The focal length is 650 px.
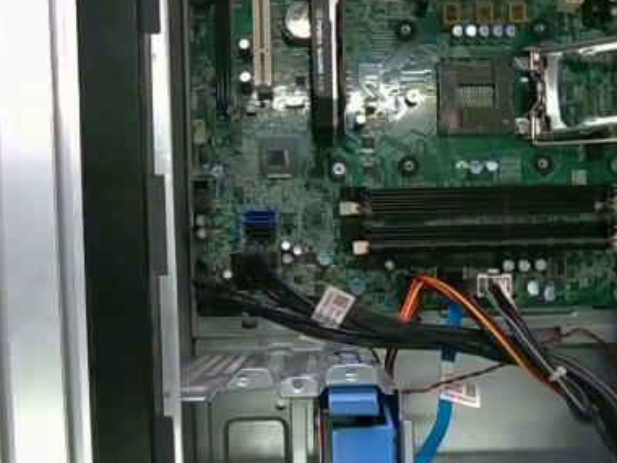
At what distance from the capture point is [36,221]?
0.380 m

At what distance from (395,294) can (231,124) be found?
5.11 inches

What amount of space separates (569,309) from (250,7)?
0.243 metres

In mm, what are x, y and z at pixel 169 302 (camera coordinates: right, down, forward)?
(-44, 23, 205)

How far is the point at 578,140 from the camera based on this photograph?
1.183 ft

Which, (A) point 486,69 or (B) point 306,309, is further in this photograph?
(A) point 486,69

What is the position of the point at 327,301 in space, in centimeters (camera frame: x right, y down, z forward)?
(0.8, 3.1, 28.4)

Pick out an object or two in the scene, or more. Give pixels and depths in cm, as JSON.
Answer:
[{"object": "motherboard", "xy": [463, 114], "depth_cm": 36.2}]

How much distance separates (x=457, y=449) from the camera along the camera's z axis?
366 mm

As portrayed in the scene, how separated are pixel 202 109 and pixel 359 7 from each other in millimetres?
104

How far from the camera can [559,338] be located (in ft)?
1.178

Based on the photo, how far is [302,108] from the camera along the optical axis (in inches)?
14.29

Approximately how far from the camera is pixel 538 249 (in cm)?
35.3

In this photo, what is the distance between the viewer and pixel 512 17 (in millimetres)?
362

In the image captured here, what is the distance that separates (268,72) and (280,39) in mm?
24

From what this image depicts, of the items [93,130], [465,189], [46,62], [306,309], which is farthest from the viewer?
[46,62]

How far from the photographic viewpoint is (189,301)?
34.7 centimetres

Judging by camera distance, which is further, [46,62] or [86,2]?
[46,62]
